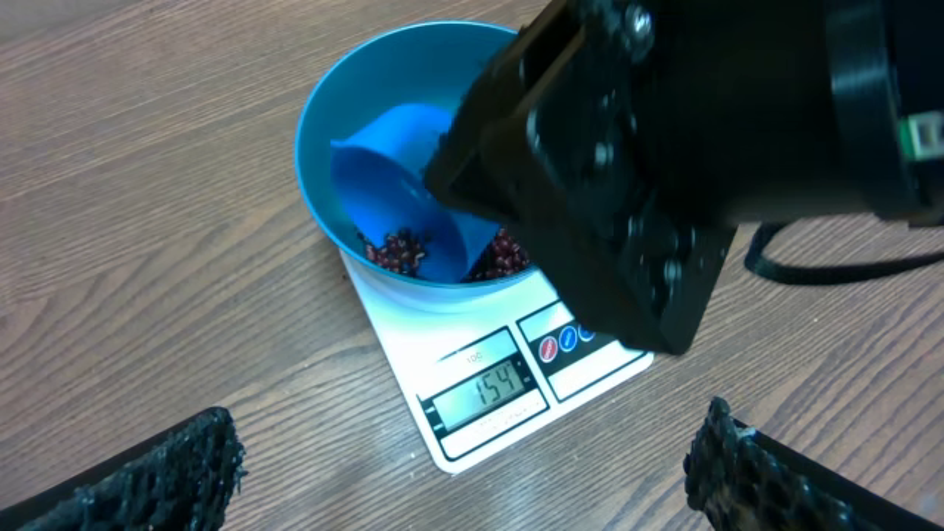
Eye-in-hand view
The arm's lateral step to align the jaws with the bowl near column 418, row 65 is 34 mm to the left.
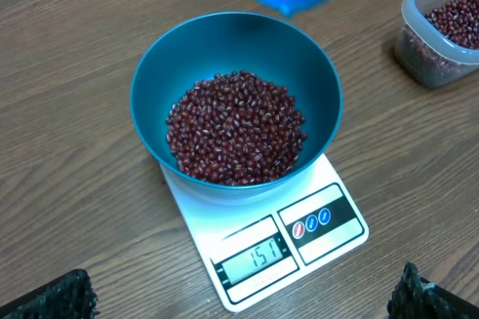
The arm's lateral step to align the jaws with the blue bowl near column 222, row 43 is 25 mm to the left.
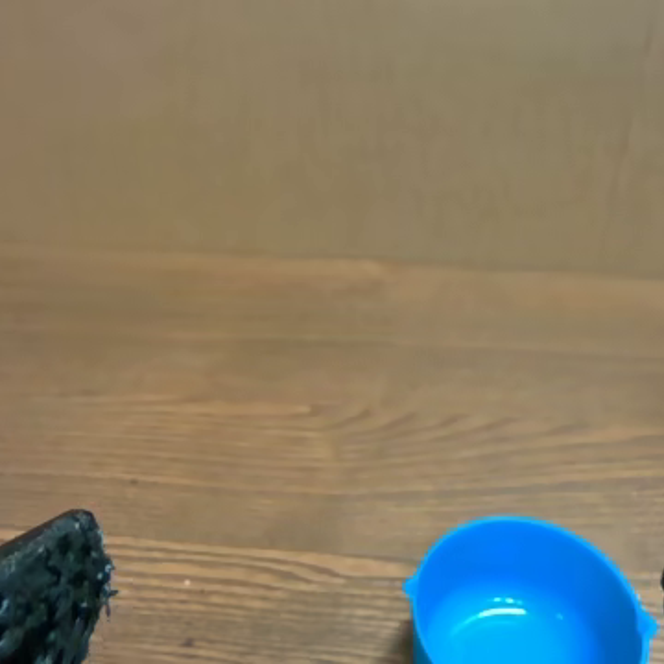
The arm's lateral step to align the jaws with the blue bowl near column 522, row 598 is 55 mm to the right.
